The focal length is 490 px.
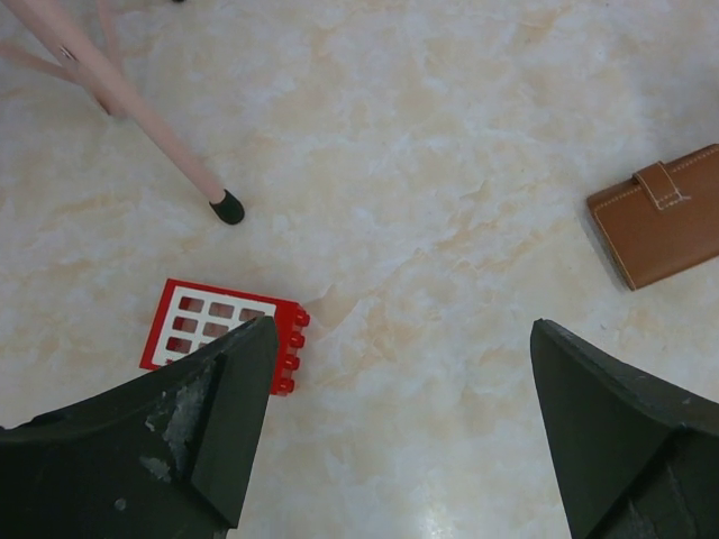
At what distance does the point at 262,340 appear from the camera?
0.455 feet

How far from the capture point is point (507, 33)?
42.7 cm

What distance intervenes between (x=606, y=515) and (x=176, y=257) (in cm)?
36.1

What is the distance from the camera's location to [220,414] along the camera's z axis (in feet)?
0.353

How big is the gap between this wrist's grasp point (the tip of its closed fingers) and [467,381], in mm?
216

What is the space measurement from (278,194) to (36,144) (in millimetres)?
215

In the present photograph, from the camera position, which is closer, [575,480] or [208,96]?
[575,480]

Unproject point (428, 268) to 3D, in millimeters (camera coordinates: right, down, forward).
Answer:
(54, 0, 371)

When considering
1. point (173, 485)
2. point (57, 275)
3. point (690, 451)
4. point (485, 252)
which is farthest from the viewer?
point (57, 275)

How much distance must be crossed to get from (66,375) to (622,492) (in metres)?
0.391

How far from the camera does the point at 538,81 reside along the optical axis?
0.410 metres

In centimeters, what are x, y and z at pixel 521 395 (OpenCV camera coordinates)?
(11.6, 9.0, 33.8)

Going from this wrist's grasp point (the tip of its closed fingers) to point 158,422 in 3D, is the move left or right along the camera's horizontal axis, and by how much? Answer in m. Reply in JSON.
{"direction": "left", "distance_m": 0.046}

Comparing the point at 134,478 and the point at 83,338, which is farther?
the point at 83,338

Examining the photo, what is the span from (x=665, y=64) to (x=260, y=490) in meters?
0.479

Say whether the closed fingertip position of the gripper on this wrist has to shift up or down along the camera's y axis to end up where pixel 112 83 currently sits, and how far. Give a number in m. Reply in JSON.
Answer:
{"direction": "up", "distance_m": 0.124}

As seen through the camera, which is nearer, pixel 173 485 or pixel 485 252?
pixel 173 485

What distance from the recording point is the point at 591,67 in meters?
0.410

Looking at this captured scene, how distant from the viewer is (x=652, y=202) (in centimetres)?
33.6

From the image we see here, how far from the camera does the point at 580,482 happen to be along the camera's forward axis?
0.338ft

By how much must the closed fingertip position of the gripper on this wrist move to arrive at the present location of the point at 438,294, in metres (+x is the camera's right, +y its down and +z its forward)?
(0.048, 0.000, 0.216)

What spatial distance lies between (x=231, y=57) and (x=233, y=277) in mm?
205

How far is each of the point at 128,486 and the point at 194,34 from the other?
0.467 meters

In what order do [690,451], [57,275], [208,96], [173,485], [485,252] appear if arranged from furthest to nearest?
1. [208,96]
2. [57,275]
3. [485,252]
4. [173,485]
5. [690,451]

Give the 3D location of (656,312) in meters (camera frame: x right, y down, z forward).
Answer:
(0.224, 0.033, 0.346)

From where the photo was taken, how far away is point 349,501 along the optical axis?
33.0 cm

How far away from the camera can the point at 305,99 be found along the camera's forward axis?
42.3 cm
